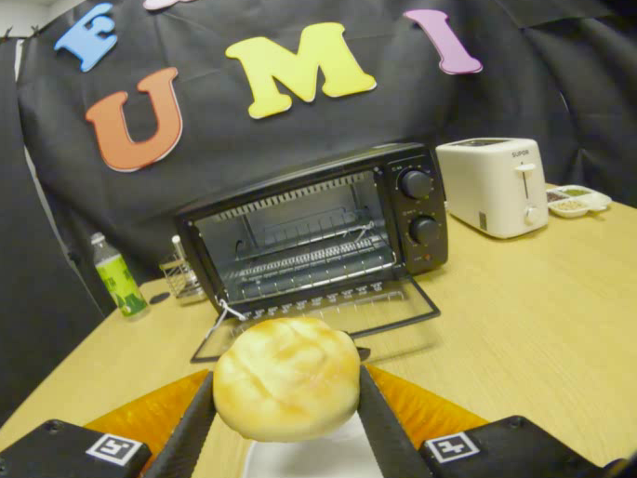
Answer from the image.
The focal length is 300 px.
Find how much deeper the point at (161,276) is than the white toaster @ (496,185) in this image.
Roughly 39.4 cm.
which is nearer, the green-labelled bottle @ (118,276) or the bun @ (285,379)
The bun, by the look of it.
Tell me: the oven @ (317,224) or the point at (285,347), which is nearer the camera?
The point at (285,347), I think.
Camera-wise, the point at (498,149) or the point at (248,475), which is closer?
Pretty sure it's the point at (248,475).
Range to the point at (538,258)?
That's 34.1 cm.
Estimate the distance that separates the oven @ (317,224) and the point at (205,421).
I get 48.8 cm.
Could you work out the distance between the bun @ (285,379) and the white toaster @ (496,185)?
Roughly 41.5 cm in a straight line.
